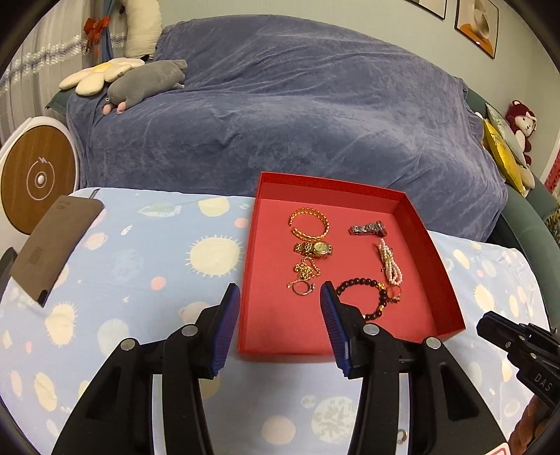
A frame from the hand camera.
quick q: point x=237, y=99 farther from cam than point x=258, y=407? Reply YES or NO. YES
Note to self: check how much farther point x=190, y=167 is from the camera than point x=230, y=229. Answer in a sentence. The distance from the camera to point x=190, y=167 exceeds that to point x=230, y=229 by 429 mm.
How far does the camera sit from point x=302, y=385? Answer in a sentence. The estimated depth of point x=302, y=385 from the camera is 166 mm.
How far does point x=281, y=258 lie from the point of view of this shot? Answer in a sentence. Point x=281, y=258 is at a depth of 265 mm.
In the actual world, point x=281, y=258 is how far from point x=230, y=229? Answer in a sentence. Point x=281, y=258 and point x=230, y=229 are 80 mm apart.
